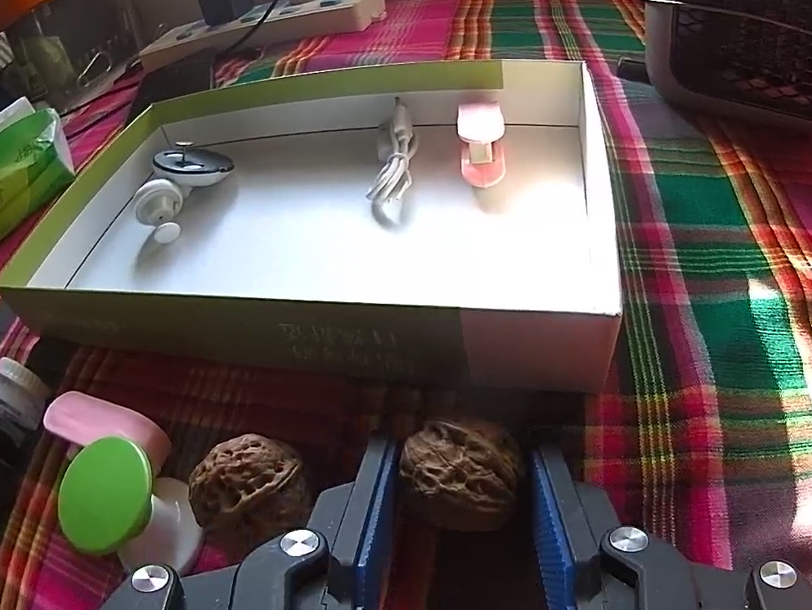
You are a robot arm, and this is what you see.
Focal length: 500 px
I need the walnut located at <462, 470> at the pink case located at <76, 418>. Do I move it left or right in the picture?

left

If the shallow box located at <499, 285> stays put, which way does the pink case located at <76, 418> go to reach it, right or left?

right

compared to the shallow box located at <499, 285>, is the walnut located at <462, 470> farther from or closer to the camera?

closer

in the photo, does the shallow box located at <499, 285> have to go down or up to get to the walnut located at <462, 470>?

down

